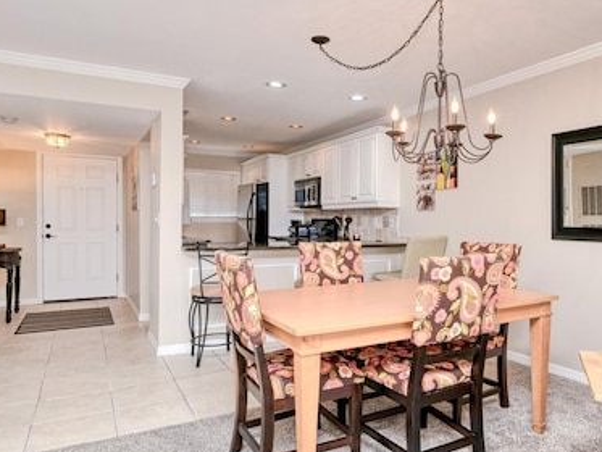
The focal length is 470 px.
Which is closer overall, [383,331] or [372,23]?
[383,331]

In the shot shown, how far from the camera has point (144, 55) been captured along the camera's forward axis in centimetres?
360

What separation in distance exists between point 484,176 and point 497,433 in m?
2.31

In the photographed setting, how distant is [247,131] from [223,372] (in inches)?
138

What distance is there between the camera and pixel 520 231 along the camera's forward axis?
369 cm

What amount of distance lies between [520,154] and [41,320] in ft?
17.6

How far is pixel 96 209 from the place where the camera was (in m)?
7.08

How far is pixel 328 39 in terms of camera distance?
3.15 meters

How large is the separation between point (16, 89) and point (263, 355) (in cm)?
300

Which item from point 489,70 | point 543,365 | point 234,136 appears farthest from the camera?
point 234,136

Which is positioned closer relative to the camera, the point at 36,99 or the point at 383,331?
the point at 383,331

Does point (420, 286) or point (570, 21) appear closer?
point (420, 286)

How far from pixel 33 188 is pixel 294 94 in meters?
4.28

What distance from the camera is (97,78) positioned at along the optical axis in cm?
392

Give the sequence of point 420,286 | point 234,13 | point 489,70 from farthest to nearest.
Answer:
point 489,70
point 234,13
point 420,286

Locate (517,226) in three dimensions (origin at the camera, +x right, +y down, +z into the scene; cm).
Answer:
(178, 1, 372)

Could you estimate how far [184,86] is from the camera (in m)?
4.21

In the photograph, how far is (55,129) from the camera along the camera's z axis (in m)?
5.08

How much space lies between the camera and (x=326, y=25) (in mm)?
2942

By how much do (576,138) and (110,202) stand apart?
613cm

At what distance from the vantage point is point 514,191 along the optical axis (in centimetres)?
375

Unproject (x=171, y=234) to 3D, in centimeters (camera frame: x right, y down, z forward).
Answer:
(-109, 9, 418)

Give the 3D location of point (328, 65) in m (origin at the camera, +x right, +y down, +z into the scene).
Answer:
(0.23, -1.22, 3.69)
